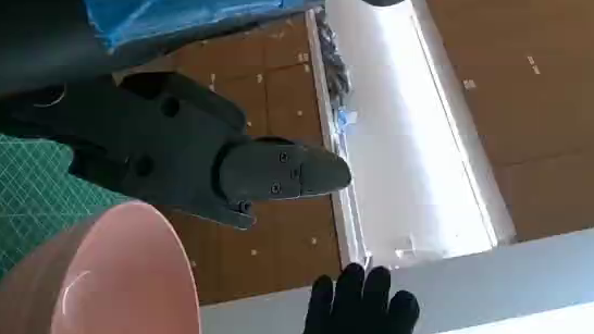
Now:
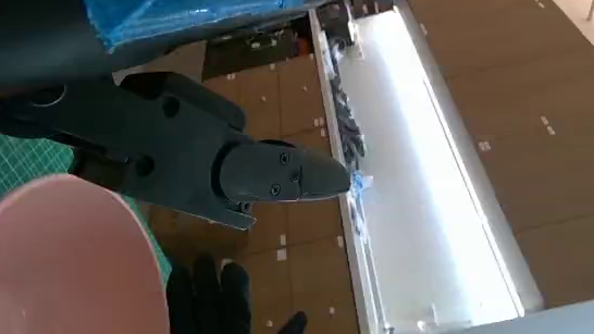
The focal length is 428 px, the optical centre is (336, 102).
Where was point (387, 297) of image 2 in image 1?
[368, 228]
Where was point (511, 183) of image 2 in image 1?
[494, 121]
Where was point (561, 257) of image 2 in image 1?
[537, 192]
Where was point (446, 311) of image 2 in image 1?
[423, 241]
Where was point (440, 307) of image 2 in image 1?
[417, 236]
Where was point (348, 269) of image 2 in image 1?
[330, 202]
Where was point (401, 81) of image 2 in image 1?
[389, 16]
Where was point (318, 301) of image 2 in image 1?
[300, 232]
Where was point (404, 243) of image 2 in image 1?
[385, 178]
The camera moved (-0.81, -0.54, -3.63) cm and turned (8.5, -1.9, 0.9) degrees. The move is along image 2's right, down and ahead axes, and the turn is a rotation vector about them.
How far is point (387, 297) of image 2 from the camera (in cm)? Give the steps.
Match in image 1: (368, 228)
Lens distortion: small
With the camera's turn undone = (368, 228) rotated by (-8.5, 1.9, -0.9) degrees = (387, 301)
Disparity in y = 301 - 297 = 4 px, too small to triangulate
Depth by eye ≈ 201.3 cm
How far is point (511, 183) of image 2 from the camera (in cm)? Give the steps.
Match in image 1: (494, 121)
Lens distortion: small
With the camera's turn undone = (494, 121) rotated by (-8.5, 1.9, -0.9) degrees = (514, 184)
Disparity in x = 514 - 511 = 3 px, too small to triangulate
Depth by eye ≈ 198.0 cm
